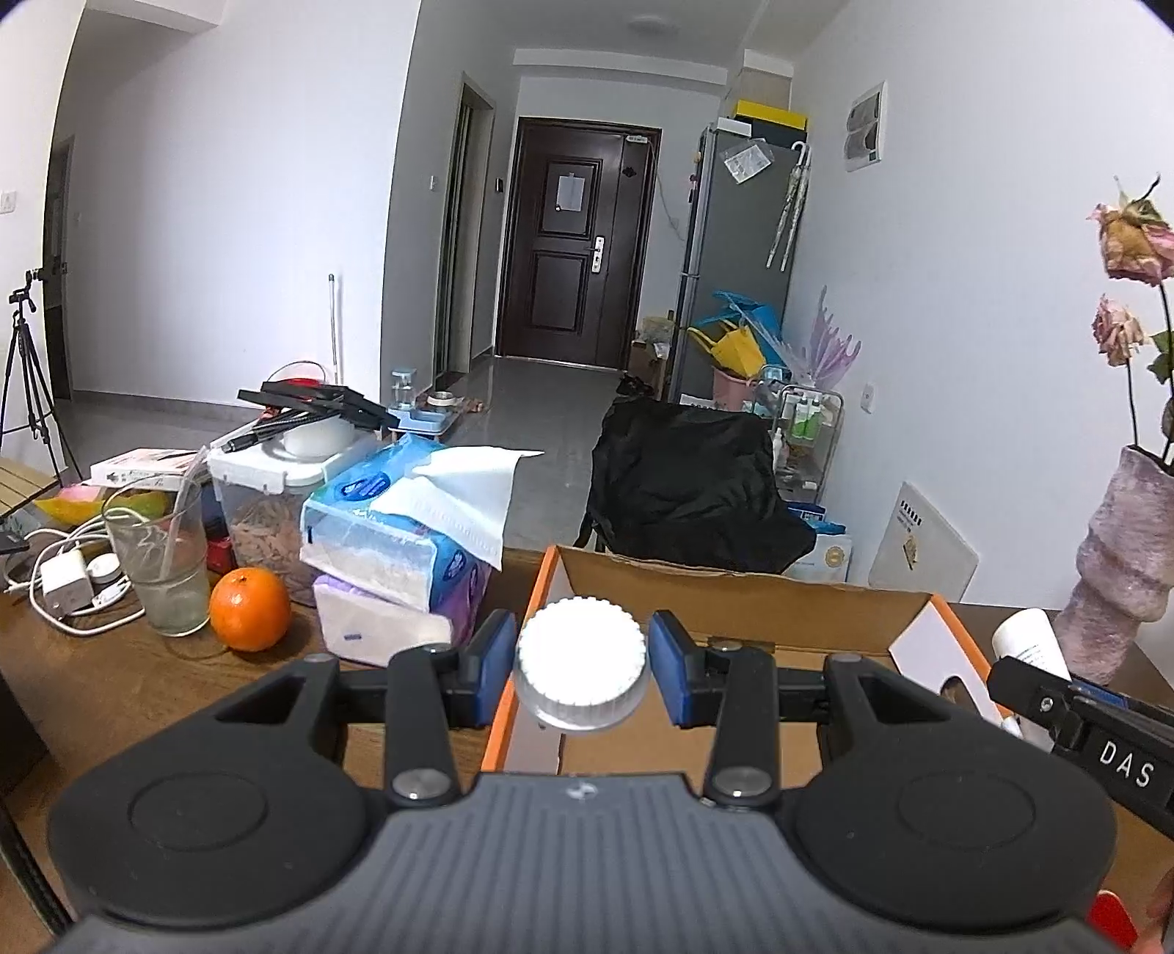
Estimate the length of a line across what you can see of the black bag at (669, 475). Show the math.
Actual size: about 51.4 cm
Endpoints: (591, 459), (784, 500)
Size in pixels = sqrt((784 - 591)^2 + (500 - 459)^2) = 197 px
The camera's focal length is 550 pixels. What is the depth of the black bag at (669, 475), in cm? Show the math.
Depth = focal length * actual size / size in pixels = 550 * 51.4 / 197 = 143.5 cm
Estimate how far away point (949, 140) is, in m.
1.061
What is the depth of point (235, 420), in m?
2.638
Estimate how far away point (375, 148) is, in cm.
207.4
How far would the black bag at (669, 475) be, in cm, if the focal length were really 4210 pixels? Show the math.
Depth = focal length * actual size / size in pixels = 4210 * 51.4 / 197 = 1098.4 cm
